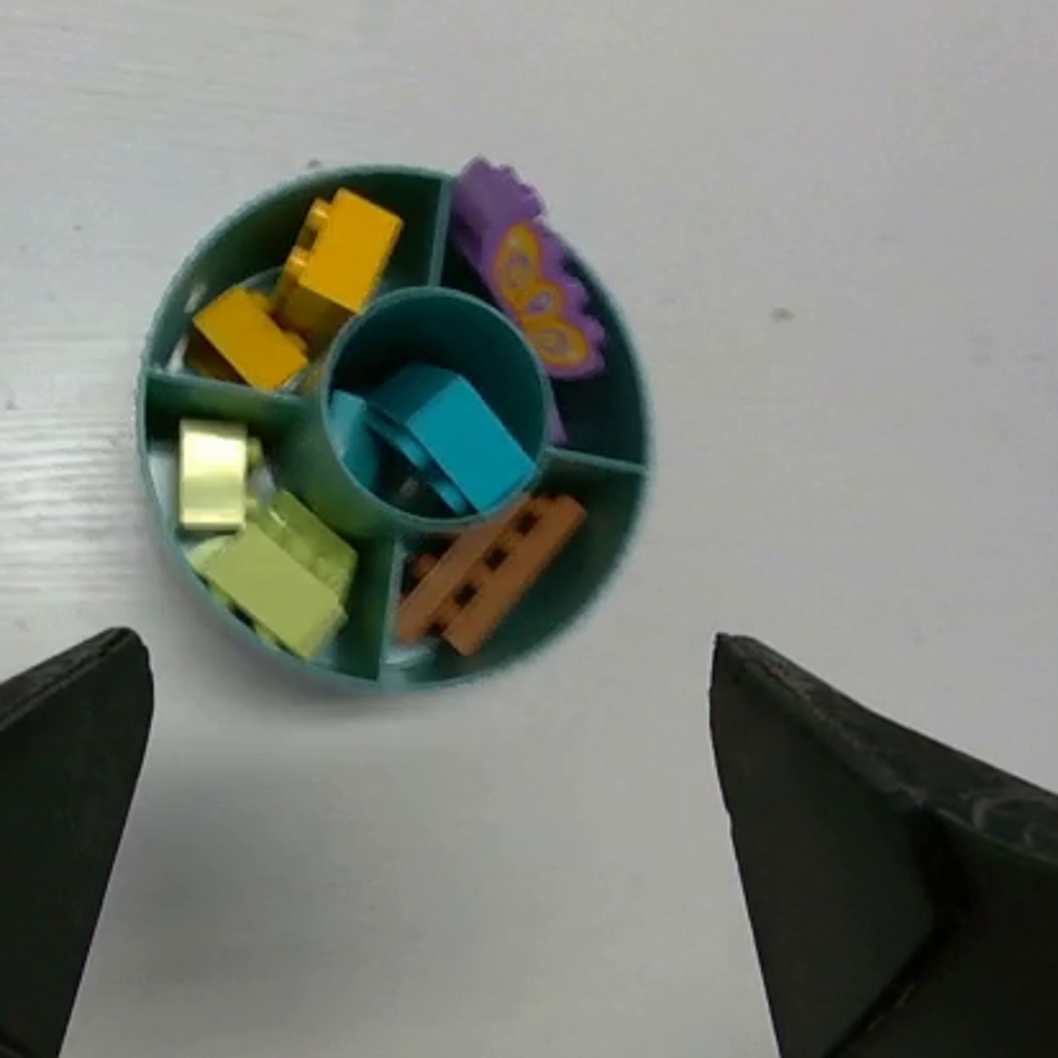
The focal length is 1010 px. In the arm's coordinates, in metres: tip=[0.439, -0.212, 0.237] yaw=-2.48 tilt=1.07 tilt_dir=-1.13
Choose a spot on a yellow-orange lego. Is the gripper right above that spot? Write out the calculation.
Yellow-orange lego: pixel (347, 239)
Spot straight below the gripper: (227, 673)
Gap right in the picture: about 0.015 m
Gap up in the picture: about 0.119 m
Picture right, in the arm's axes = (cos(yaw), sin(yaw)) = (cos(-2.48), sin(-2.48)) = (-0.789, -0.614)
Picture up, in the arm's axes = (-sin(yaw), cos(yaw)) = (0.614, -0.789)
Move = gap right * picture right + gap up * picture up = 0.015 * (-0.789, -0.614) + 0.119 * (0.614, -0.789) = (0.061, -0.103) m
Target = tip + move = (0.439, -0.212) + (0.061, -0.103) = (0.500, -0.315) m
Distance to move = sqrt(0.061^2 + (-0.103)^2) = 0.120 m
Lined up (within 0.02 m)? 0.120 >= 0.02, so no
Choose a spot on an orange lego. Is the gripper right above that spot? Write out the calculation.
Orange lego: pixel (472, 585)
Spot straight below the gripper: (227, 673)
Gap right in the picture: about 0.067 m
Gap up in the picture: about 0.028 m
Picture right, in the arm's axes = (cos(yaw), sin(yaw)) = (cos(-2.48), sin(-2.48)) = (-0.789, -0.614)
Picture up, in the arm's axes = (-sin(yaw), cos(yaw)) = (0.614, -0.789)
Move = gap right * picture right + gap up * picture up = 0.067 * (-0.789, -0.614) + 0.028 * (0.614, -0.789) = (-0.036, -0.063) m
Target = tip + move = (0.439, -0.212) + (-0.036, -0.063) = (0.403, -0.275) m
Distance to move = sqrt((-0.036)^2 + (-0.063)^2) = 0.073 m
Lined up (within 0.02 m)? 0.073 >= 0.02, so no
